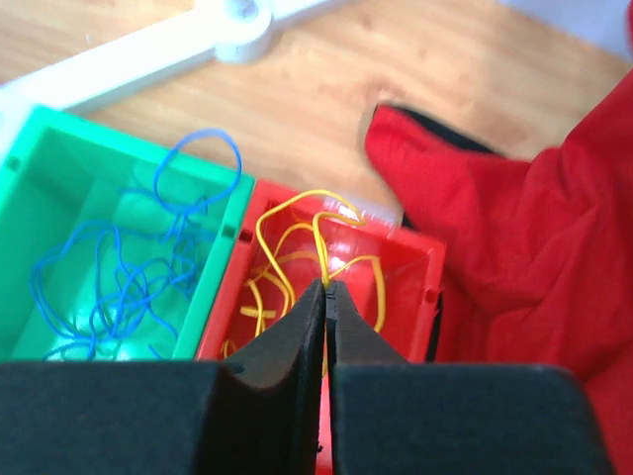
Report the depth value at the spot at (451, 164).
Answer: about 30.7 cm
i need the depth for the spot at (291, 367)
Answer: about 7.4 cm
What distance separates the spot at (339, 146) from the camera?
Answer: about 34.2 cm
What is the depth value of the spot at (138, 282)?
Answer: about 29.4 cm
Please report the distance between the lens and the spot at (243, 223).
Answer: about 23.6 cm
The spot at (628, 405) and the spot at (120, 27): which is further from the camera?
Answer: the spot at (120, 27)
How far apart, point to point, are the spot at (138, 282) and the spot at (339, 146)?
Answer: about 17.9 cm
